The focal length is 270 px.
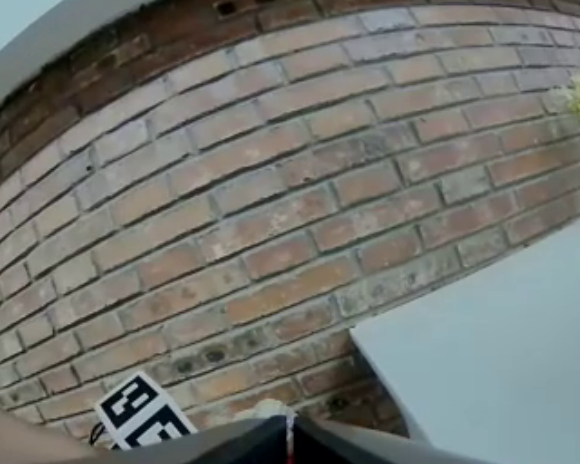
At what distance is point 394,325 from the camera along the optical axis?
0.387 m

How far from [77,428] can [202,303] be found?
1.488 ft

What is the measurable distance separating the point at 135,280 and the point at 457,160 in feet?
2.034

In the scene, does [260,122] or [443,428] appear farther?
[260,122]

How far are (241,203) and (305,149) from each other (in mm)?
138

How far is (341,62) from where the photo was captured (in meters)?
0.466

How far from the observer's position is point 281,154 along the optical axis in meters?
0.456

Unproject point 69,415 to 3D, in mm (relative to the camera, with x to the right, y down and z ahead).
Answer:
(-500, 386, 421)

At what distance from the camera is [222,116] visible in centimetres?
45.5

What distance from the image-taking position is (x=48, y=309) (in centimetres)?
43.2

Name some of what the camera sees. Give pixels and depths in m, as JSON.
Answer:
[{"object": "brick wall", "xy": [301, 202], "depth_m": 0.453}]

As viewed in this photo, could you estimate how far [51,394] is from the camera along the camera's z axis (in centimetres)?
42.3

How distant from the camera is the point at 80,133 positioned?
44.6cm

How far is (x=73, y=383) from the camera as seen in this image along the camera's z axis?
0.425 meters

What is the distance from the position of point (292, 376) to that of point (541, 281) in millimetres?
434

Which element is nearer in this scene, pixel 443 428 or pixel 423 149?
pixel 443 428

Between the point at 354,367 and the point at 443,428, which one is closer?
the point at 443,428

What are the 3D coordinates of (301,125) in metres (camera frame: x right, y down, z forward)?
(0.020, -0.179, 0.459)
